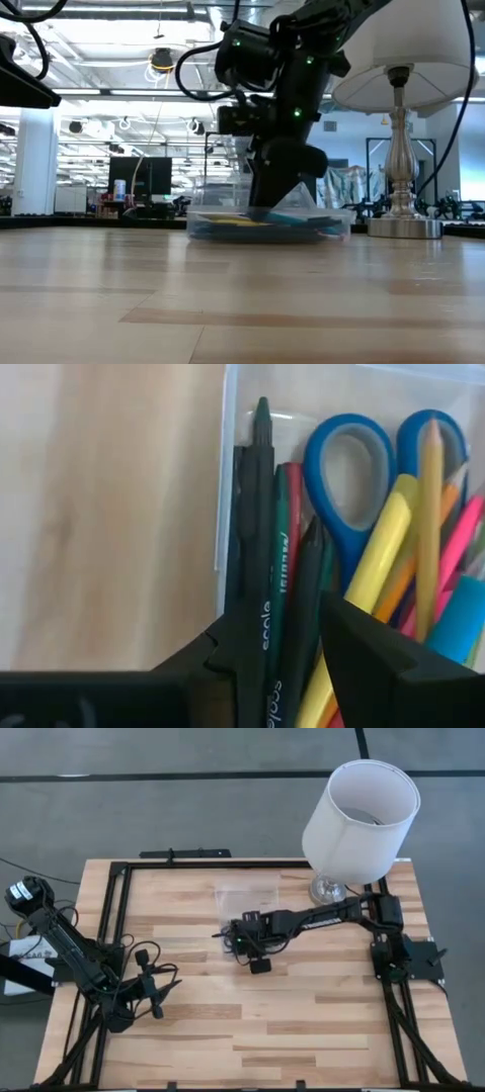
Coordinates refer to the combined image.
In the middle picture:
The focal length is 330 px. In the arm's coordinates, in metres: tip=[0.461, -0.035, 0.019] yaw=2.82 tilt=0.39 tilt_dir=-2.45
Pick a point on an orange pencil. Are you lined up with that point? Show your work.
Orange pencil: at (449, 497)
Spot straight below the gripper: (281, 597)
Offset right in the image: about 0.071 m
Offset up in the image: about 0.038 m
Image right, in the arm's axes = (cos(yaw), sin(yaw)) = (cos(2.82), sin(2.82)) = (-0.949, 0.316)
Image up, in the arm's axes = (-sin(yaw), cos(yaw)) = (-0.316, -0.949)
Move = offset right * image right + offset up * image up = 0.071 * (-0.949, 0.316) + 0.038 * (-0.316, -0.949) = (-0.079, -0.014) m
New position = tip + move = (0.461, -0.035) + (-0.079, -0.014) = (0.382, -0.049) m
Distance to move = sqrt((-0.079)^2 + (-0.014)^2) = 0.080 m
Lined up (within 0.02 m)? 0.080 >= 0.02, so no
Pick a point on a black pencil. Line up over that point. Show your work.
Black pencil: at (304, 577)
Spot straight below the gripper: (281, 597)
Offset right in the image: about 0.009 m
Offset up in the image: about 0.007 m
Image right, in the arm's axes = (cos(yaw), sin(yaw)) = (cos(2.82), sin(2.82)) = (-0.949, 0.316)
Image up, in the arm's axes = (-sin(yaw), cos(yaw)) = (-0.316, -0.949)
Move = offset right * image right + offset up * image up = 0.009 * (-0.949, 0.316) + 0.007 * (-0.316, -0.949) = (-0.011, -0.004) m
New position = tip + move = (0.461, -0.035) + (-0.011, -0.004) = (0.450, -0.039) m
Distance to move = sqrt((-0.011)^2 + (-0.004)^2) = 0.012 m
Lined up already (within 0.02 m)? 0.012 < 0.02, so yes
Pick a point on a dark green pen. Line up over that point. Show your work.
Dark green pen: at (281, 531)
Spot straight below the gripper: (281, 597)
Offset right in the image: about 0.000 m
Offset up in the image: about 0.024 m
Image right, in the arm's axes = (cos(yaw), sin(yaw)) = (cos(2.82), sin(2.82)) = (-0.949, 0.316)
Image up, in the arm's axes = (-sin(yaw), cos(yaw)) = (-0.316, -0.949)
Move = offset right * image right + offset up * image up = 0.000 * (-0.949, 0.316) + 0.024 * (-0.316, -0.949) = (-0.008, -0.023) m
New position = tip + move = (0.461, -0.035) + (-0.008, -0.023) = (0.453, -0.058) m
Distance to move = sqrt((-0.008)^2 + (-0.023)^2) = 0.024 m
Lined up already (within 0.02 m)? 0.024 >= 0.02, so no
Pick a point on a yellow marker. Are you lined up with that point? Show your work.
Yellow marker: at (380, 556)
Spot straight below the gripper: (281, 597)
Offset right in the image: about 0.037 m
Offset up in the image: about 0.015 m
Image right, in the arm's axes = (cos(yaw), sin(yaw)) = (cos(2.82), sin(2.82)) = (-0.949, 0.316)
Image up, in the arm's axes = (-sin(yaw), cos(yaw)) = (-0.316, -0.949)
Move = offset right * image right + offset up * image up = 0.037 * (-0.949, 0.316) + 0.015 * (-0.316, -0.949) = (-0.040, -0.003) m
New position = tip + move = (0.461, -0.035) + (-0.040, -0.003) = (0.421, -0.038) m
Distance to move = sqrt((-0.040)^2 + (-0.003)^2) = 0.040 m
Lined up (within 0.02 m)? 0.040 >= 0.02, so no
